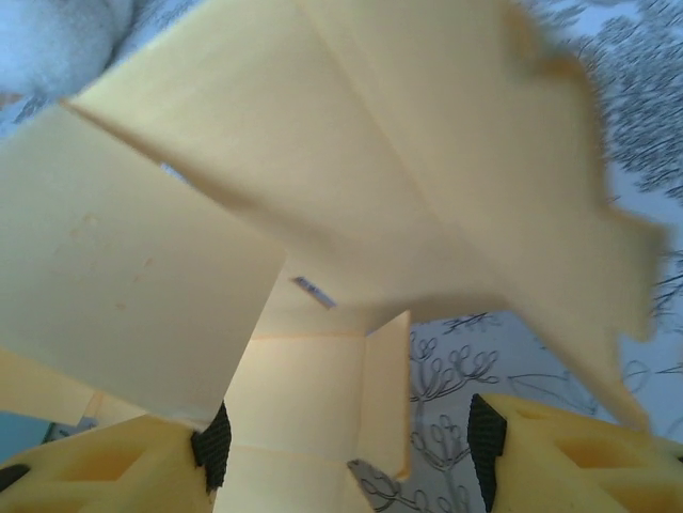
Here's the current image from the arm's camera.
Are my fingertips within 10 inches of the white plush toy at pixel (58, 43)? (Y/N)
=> N.
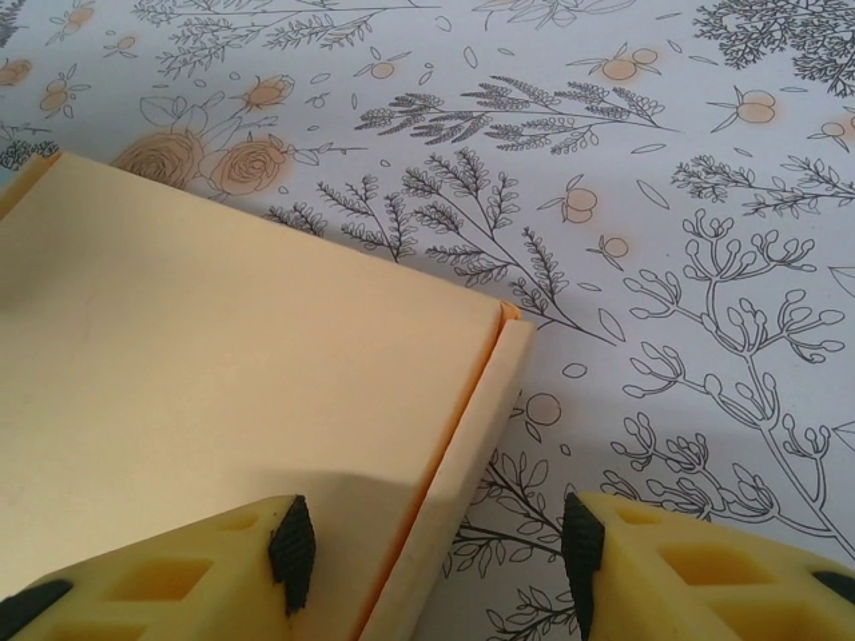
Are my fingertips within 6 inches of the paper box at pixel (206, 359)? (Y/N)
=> Y.
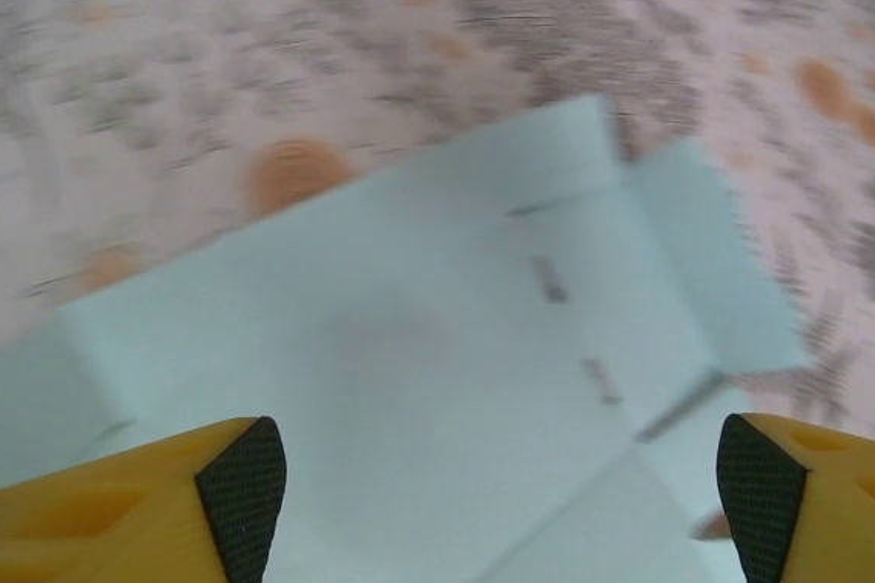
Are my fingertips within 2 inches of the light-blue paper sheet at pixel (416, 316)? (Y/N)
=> N.
